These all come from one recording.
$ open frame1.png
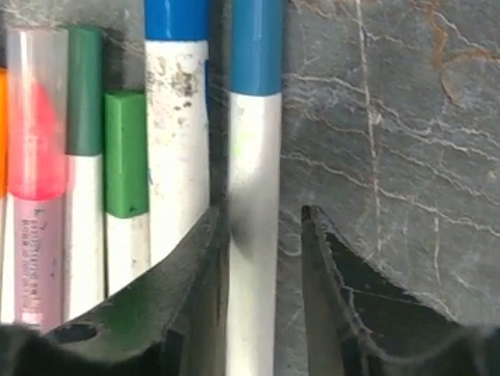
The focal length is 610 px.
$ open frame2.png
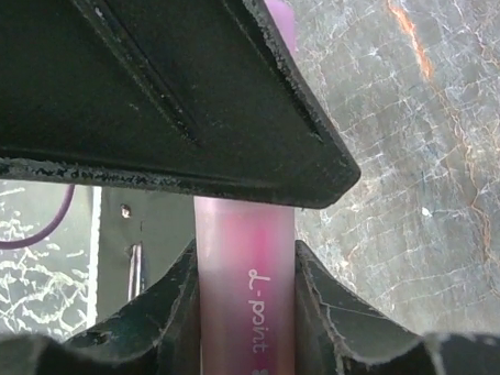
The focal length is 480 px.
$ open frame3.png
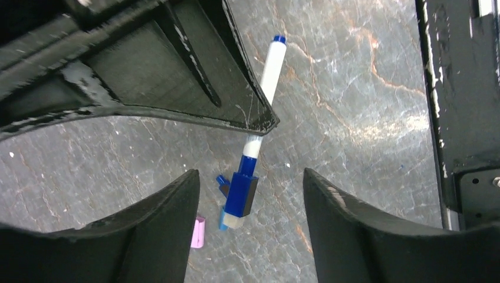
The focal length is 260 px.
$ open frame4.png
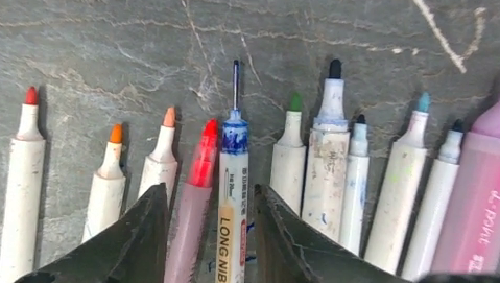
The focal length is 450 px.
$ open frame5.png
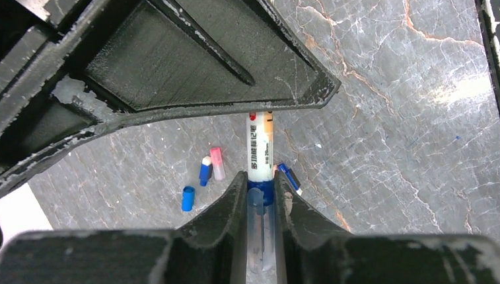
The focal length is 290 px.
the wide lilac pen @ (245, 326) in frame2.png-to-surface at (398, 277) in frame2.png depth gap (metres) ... 0.169
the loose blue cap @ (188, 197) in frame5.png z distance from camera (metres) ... 0.383
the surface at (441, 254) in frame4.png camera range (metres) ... 0.183
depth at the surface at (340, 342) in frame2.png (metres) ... 0.070
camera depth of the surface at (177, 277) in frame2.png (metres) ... 0.109
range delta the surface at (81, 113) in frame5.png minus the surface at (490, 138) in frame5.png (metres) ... -0.157
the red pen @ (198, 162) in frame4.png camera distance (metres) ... 0.170
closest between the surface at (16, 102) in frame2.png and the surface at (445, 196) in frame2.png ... surface at (16, 102) in frame2.png
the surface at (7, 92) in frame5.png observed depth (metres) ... 0.073
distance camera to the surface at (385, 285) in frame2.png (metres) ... 0.280
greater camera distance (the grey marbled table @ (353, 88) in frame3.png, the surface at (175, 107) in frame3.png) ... grey marbled table @ (353, 88) in frame3.png
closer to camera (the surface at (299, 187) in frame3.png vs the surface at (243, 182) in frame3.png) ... surface at (243, 182) in frame3.png
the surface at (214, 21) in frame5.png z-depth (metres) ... 0.097
